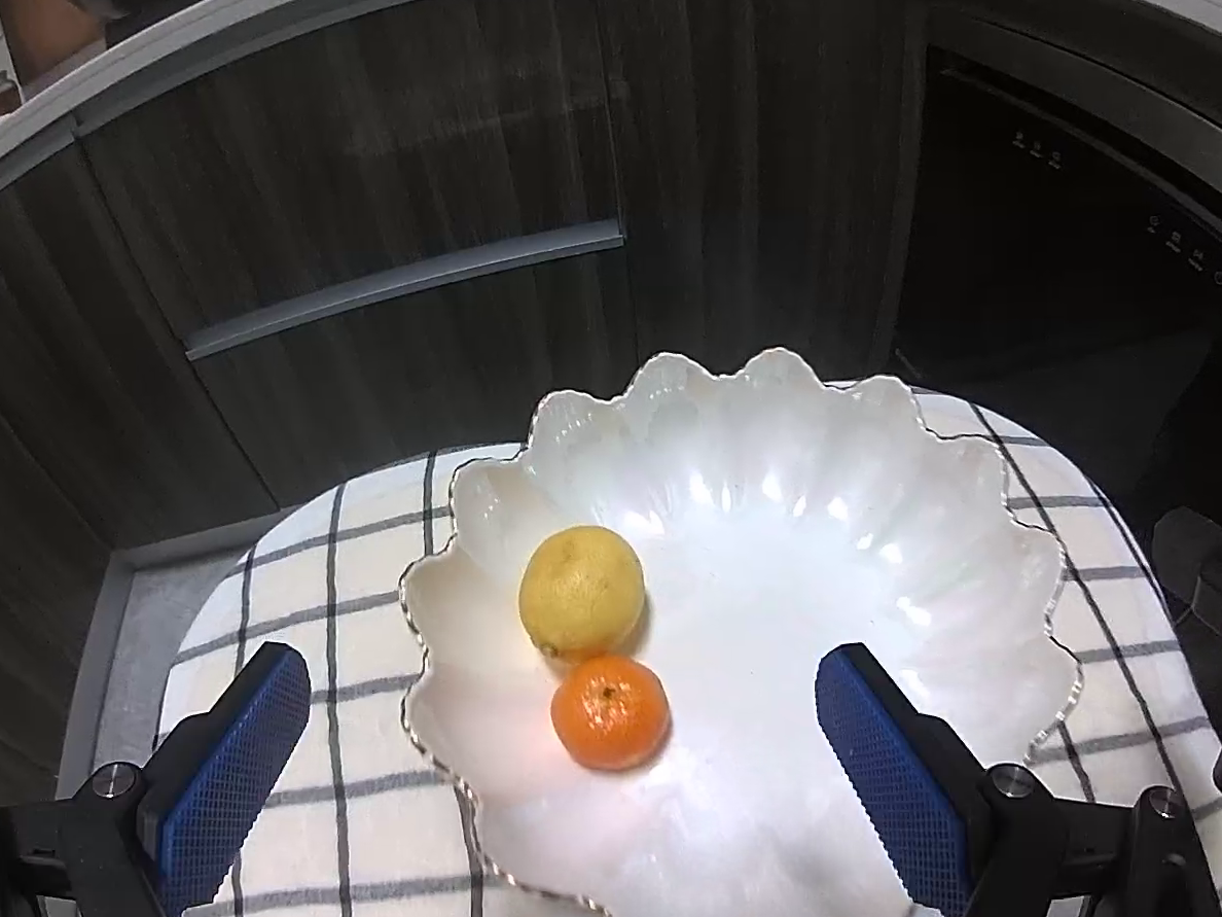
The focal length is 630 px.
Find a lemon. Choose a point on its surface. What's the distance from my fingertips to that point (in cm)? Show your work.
Where the fingertips would meet: pixel (561, 635), depth ≈ 13.1 cm
Lemon: pixel (583, 577), depth ≈ 25.9 cm
Forward = object depth - fingertip depth = 25.9 - 13.1 = 12.8 cm
Right of the fingertips ≈ 0.9 cm
Down from the fingertips ≈ 0.9 cm
Straight-line distance = √(forward² + right² + down²) = √(12.8² + 0.9² + 0.9²) = 12.9 cm
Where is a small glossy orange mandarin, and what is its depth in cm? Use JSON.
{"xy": [612, 721], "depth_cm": 23.3}
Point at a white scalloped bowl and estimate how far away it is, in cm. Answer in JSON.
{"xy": [795, 517], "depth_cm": 32.3}
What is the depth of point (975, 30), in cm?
44.3
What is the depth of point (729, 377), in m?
0.330
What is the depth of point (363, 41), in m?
0.517
